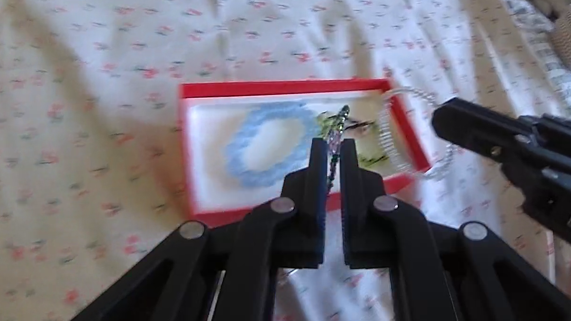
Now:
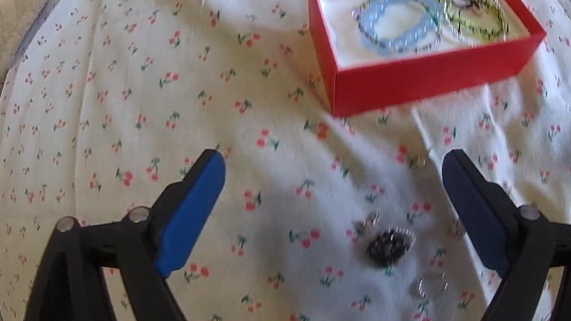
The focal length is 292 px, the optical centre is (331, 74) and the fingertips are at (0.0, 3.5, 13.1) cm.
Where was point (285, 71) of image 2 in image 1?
[149, 180]
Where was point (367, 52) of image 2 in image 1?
[231, 180]
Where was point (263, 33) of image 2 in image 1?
[134, 130]
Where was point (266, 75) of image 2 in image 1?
[132, 182]
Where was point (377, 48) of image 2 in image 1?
[242, 178]
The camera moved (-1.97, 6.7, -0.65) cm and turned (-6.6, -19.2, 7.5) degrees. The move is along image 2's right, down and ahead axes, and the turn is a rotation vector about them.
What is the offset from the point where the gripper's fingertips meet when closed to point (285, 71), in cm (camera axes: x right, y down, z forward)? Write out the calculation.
In image 1: (149, 180)
Lens distortion: too large to triangulate
Depth ≈ 20.9 cm
Right of the camera = (x - centre x) · depth / focal length = (285 - 331) · 20.9 / 292 = -3.3 cm
Down from the camera = (y - centre y) · depth / focal length = (71 - 74) · 20.9 / 292 = -0.2 cm
From the fingertips = (right, down, depth) - fingertips = (-3.3, -0.2, 20.9) - (0.0, 3.5, 13.1) = (-3.3, -3.7, 7.8) cm
If I closed now, would that point be between the fingertips? no
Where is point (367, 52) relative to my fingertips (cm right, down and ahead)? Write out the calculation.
In image 1: (231, 180)
Lens distortion: too large to triangulate
Depth ≈ 18.8 cm
Right of the camera = (x - centre x) · depth / focal length = (367 - 331) · 18.8 / 292 = 2.3 cm
Down from the camera = (y - centre y) · depth / focal length = (52 - 74) · 18.8 / 292 = -1.4 cm
From the fingertips = (right, down, depth) - fingertips = (2.3, -1.4, 18.8) - (0.0, 3.5, 13.1) = (2.3, -4.9, 5.7) cm
If I closed now, would that point be between the fingertips? no
